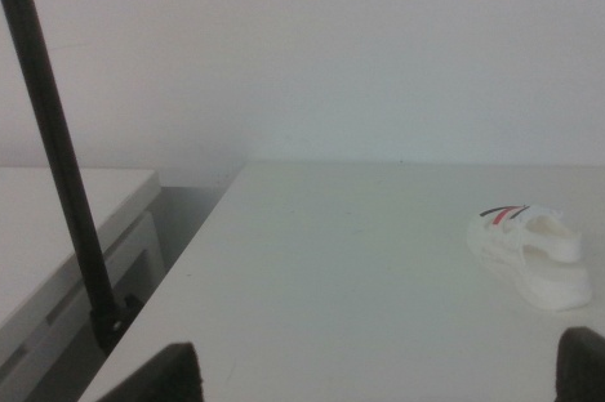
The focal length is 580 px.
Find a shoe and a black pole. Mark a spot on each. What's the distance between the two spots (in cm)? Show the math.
Shoe: at (530, 253), depth: about 42.0 cm
Black pole: at (69, 177), depth: about 42.7 cm
Gap across the image: about 33.9 cm
Depth gap = 42.7 - 42.0 = 0.7 cm
Total distance = sqrt(gap across the image^2 + depth gap^2) = sqrt(33.9^2 + 0.7^2) = 33.9 cm
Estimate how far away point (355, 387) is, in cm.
33.7
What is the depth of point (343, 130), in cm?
62.7
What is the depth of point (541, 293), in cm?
40.2
